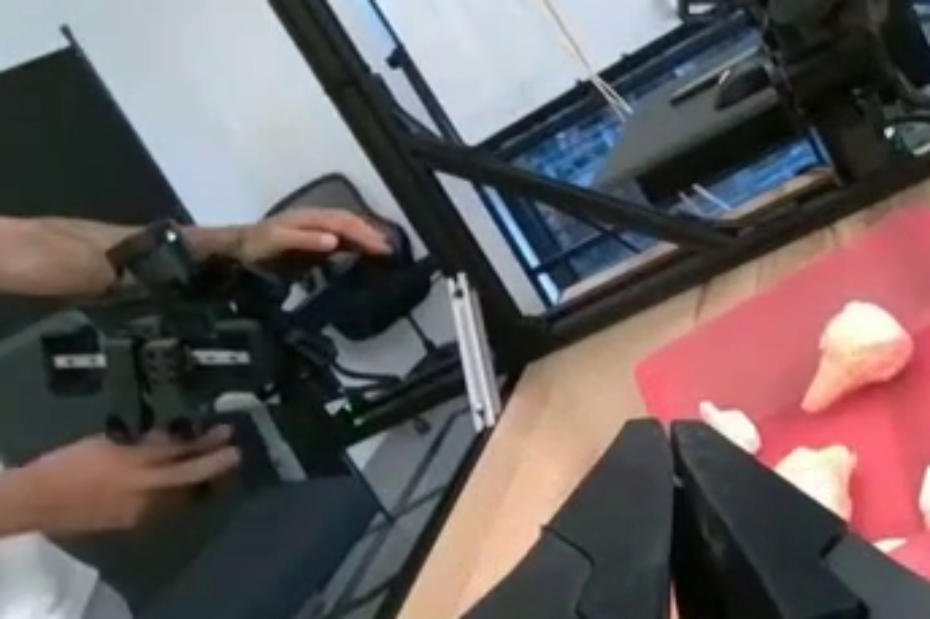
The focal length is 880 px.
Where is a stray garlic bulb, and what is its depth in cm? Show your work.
Location: (866, 341)
Endpoints: (802, 408), (894, 316)
Size in the image = sqrt((894 - 802)^2 + (408 - 316)^2) = 130 px
Real size: about 7.0 cm
Depth = focal length * real size / size in the image = 880 * 7.0 / 130 = 47.4 cm
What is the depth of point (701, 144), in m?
1.078
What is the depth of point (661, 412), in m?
0.487
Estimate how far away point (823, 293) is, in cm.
49.7
